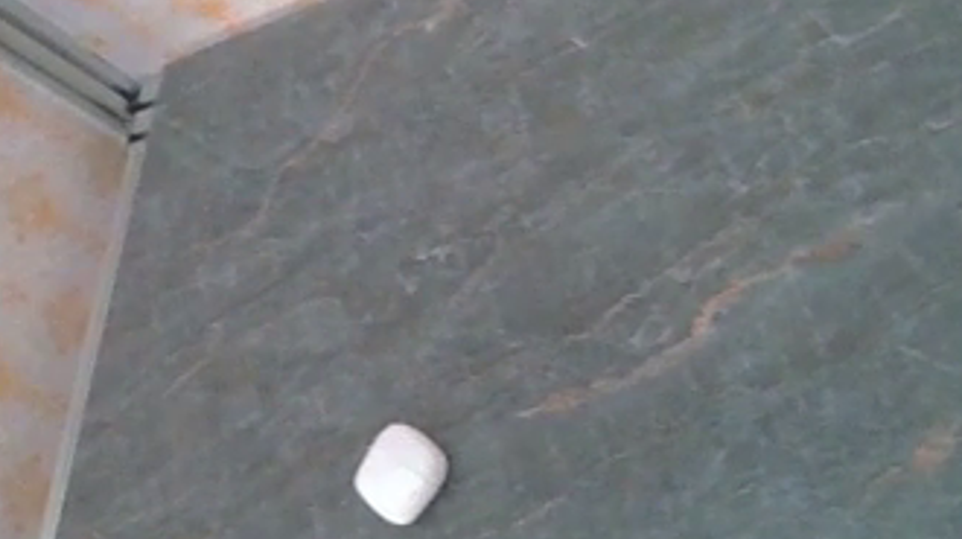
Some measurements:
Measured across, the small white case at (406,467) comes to 43 millimeters.
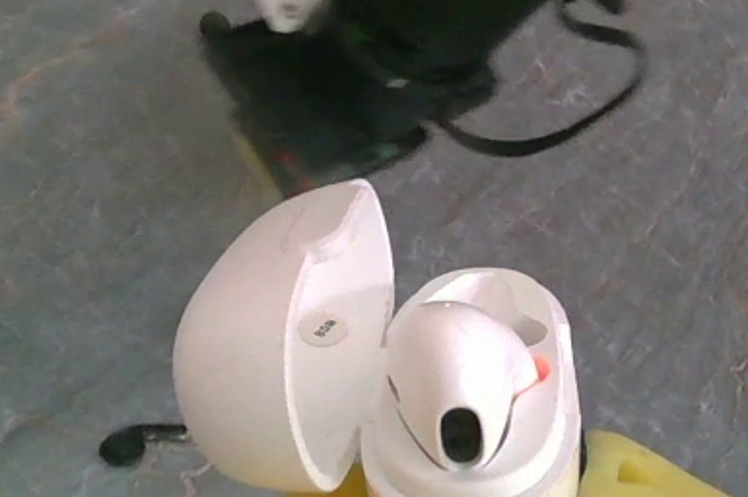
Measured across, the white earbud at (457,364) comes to 13 millimeters.
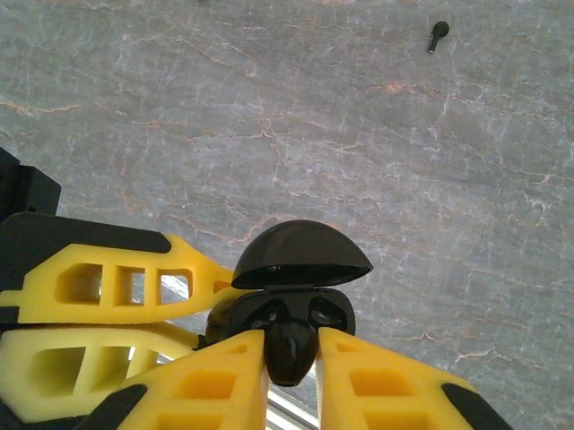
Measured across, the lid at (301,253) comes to 20 millimeters.
